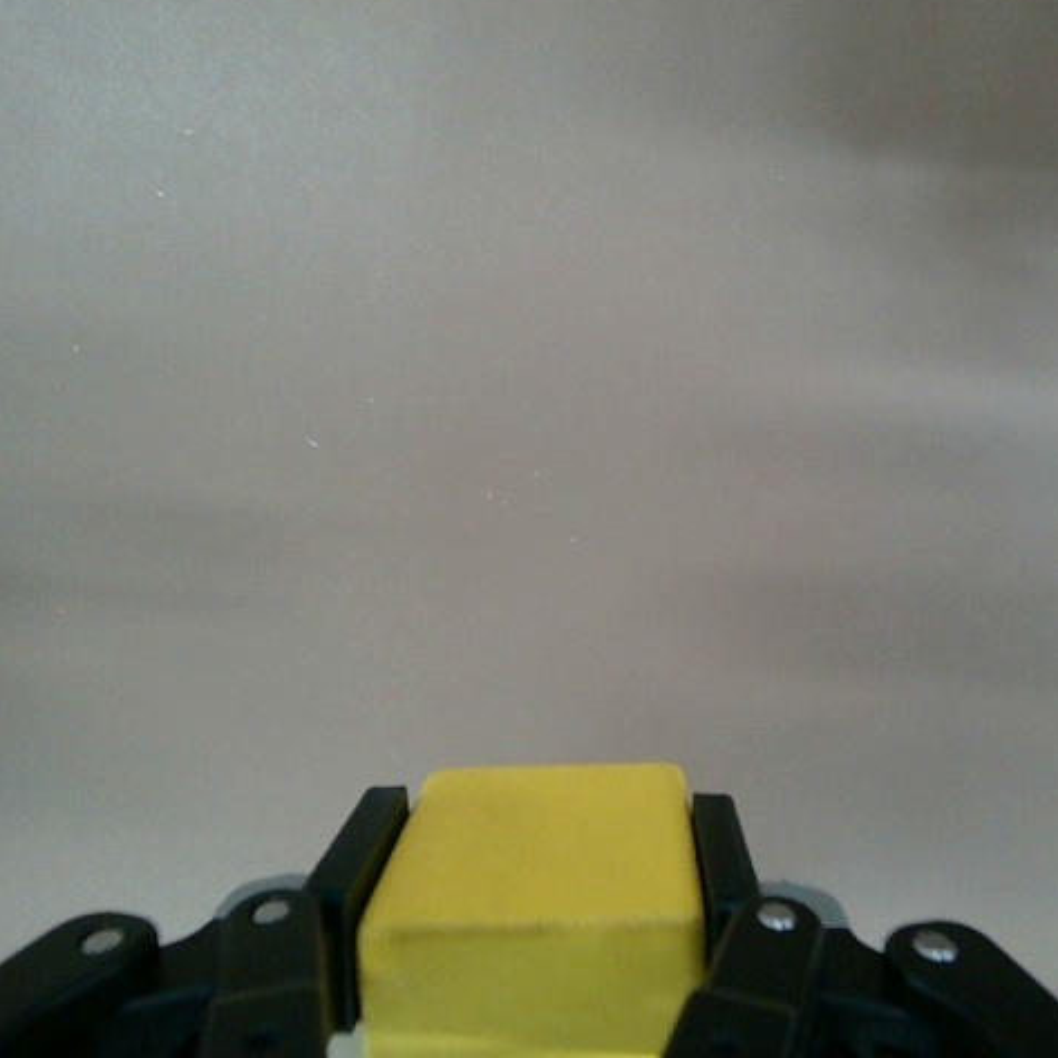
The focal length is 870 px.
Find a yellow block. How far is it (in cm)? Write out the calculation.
Position in the image: (533, 929)
Opposite edges: (367, 911), (701, 911)
Span in the image = 701 − 367 = 334 px
Real span ≈ 4.7 cm
Depth = focal length × real span / span in the image = 870 × 4.7 / 334 = 12.2 cm
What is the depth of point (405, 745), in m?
0.536
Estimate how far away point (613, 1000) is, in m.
0.117
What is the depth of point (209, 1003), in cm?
10.1
